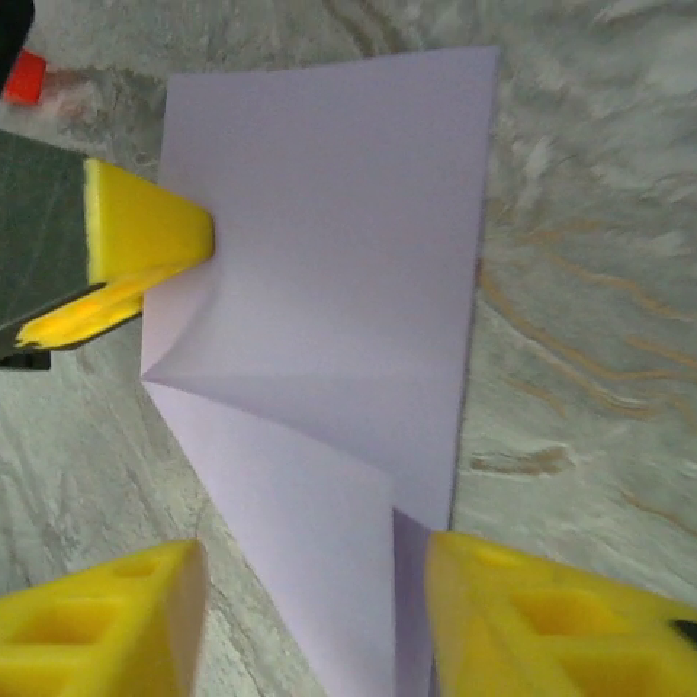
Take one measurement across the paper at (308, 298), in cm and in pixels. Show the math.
True size ~ 17.6 cm
Endpoints: (276, 605), (334, 65)
Apparent size = sqrt((334 - 276)**2 + (605 - 65)**2) = 543 px
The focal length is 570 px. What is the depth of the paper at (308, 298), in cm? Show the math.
Depth = focal length * true size / apparent size = 570 * 17.6 / 543 = 18.5 cm
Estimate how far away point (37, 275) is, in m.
0.149
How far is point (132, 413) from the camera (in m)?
0.256
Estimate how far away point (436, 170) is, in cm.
15.4
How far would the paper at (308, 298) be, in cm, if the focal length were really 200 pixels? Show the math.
Depth = focal length * true size / apparent size = 200 * 17.6 / 543 = 6.5 cm
